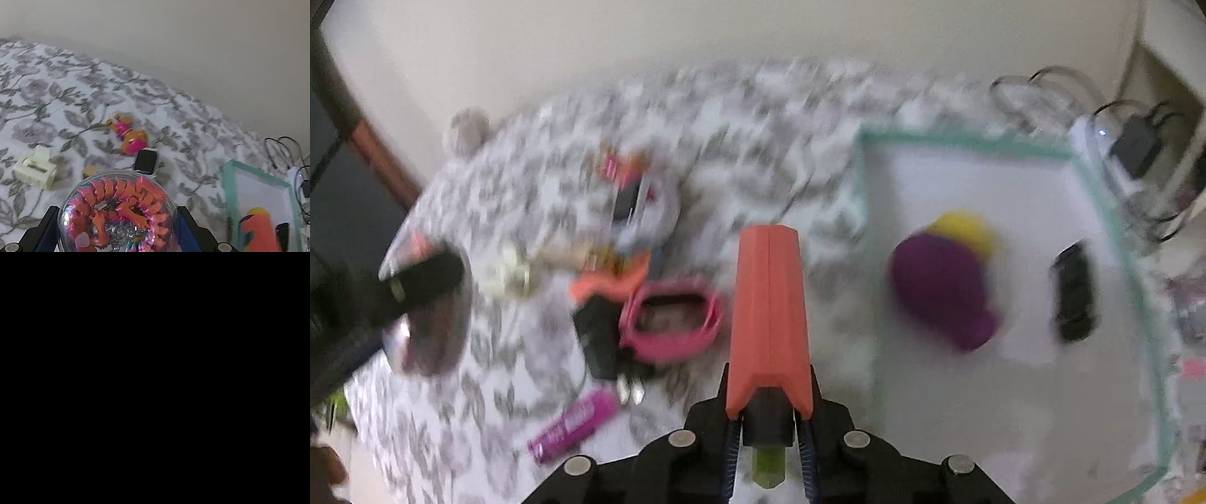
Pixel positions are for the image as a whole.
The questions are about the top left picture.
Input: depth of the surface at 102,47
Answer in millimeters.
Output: 498
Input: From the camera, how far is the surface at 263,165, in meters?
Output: 0.432
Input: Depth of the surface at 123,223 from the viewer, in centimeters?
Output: 9.2
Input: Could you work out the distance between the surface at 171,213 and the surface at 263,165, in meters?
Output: 0.423
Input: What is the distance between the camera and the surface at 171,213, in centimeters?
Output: 10.5
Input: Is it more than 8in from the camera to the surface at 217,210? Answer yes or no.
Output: Yes.
